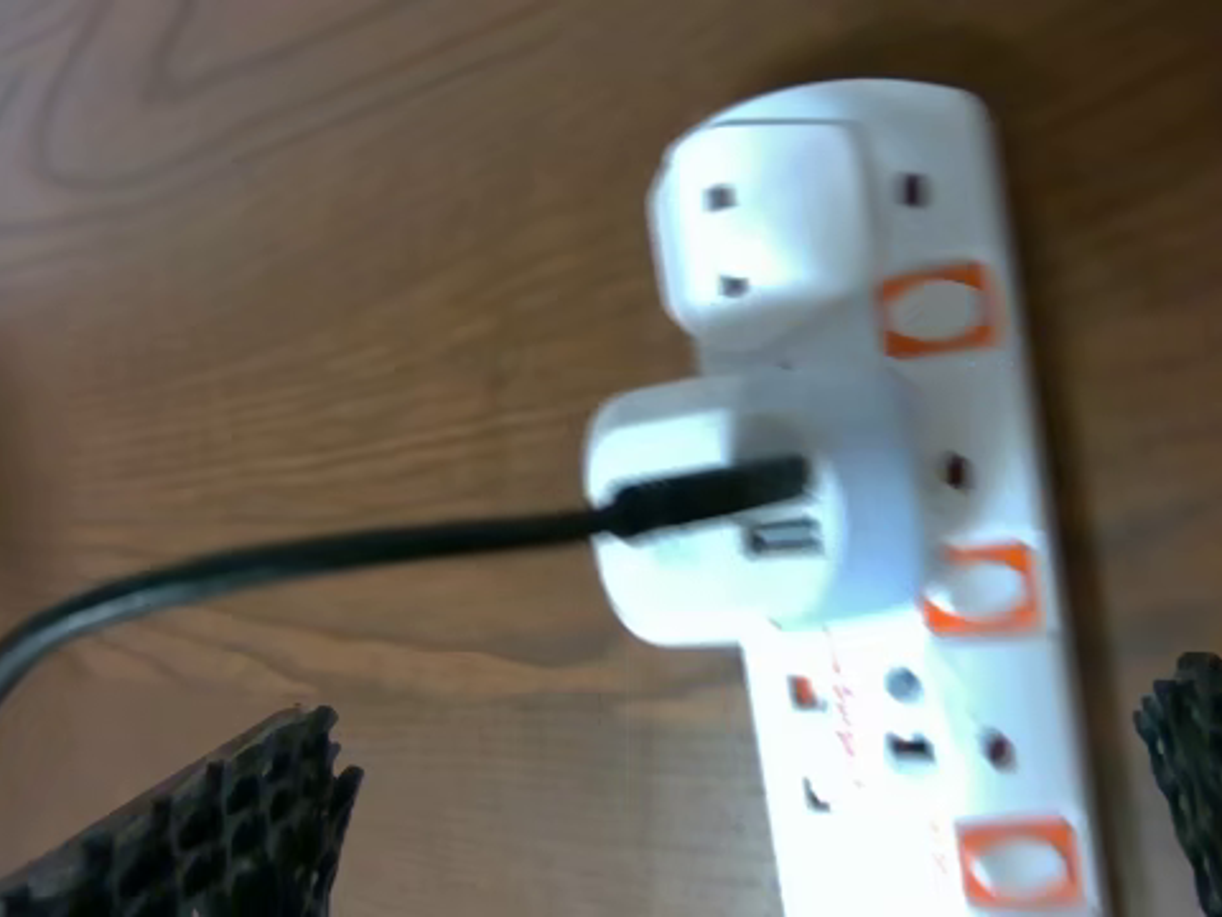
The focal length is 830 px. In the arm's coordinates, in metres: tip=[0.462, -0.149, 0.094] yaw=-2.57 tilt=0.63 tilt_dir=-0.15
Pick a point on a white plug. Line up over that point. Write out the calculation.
White plug: at (818, 559)
Where the gripper would land: (903, 623)
Error right in the picture ~ -0.005 m
Error up in the picture ~ 0.016 m
Picture right, in the arm's axes = (cos(yaw), sin(yaw)) = (cos(-2.57), sin(-2.57)) = (-0.841, -0.541)
Picture up, in the arm's axes = (-sin(yaw), cos(yaw)) = (0.541, -0.841)
Move = error right * picture right + error up * picture up = -0.005 * (-0.841, -0.541) + 0.016 * (0.541, -0.841) = (0.013, -0.011) m
Target = tip + move = (0.462, -0.149) + (0.013, -0.011) = (0.475, -0.160) m
Distance to move = sqrt(0.013**2 + (-0.011)**2) = 0.017 m
Lined up already (within 0.02 m)? 0.017 < 0.02, so yes
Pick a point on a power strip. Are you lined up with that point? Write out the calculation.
Power strip: at (826, 202)
Where the gripper would land: (903, 623)
Error right in the picture ~ -0.015 m
Error up in the picture ~ 0.082 m
Picture right, in the arm's axes = (cos(yaw), sin(yaw)) = (cos(-2.57), sin(-2.57)) = (-0.841, -0.541)
Picture up, in the arm's axes = (-sin(yaw), cos(yaw)) = (0.541, -0.841)
Move = error right * picture right + error up * picture up = -0.015 * (-0.841, -0.541) + 0.082 * (0.541, -0.841) = (0.057, -0.061) m
Target = tip + move = (0.462, -0.149) + (0.057, -0.061) = (0.519, -0.210) m
Distance to move = sqrt(0.057**2 + (-0.061)**2) = 0.083 m
Lined up (within 0.02 m)? 0.083 >= 0.02, so no
